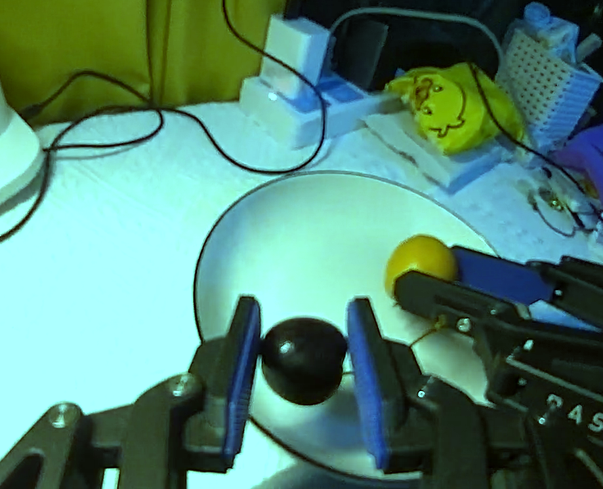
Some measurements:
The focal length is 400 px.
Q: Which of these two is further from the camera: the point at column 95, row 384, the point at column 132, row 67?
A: the point at column 132, row 67
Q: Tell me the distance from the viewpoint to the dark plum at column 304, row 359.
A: 4.1 inches
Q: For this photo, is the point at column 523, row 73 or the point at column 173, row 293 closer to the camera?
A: the point at column 173, row 293
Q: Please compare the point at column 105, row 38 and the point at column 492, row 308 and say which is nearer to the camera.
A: the point at column 492, row 308
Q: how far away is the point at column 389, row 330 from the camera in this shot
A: 7.9 inches
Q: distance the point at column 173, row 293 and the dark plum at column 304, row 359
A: 4.3 inches
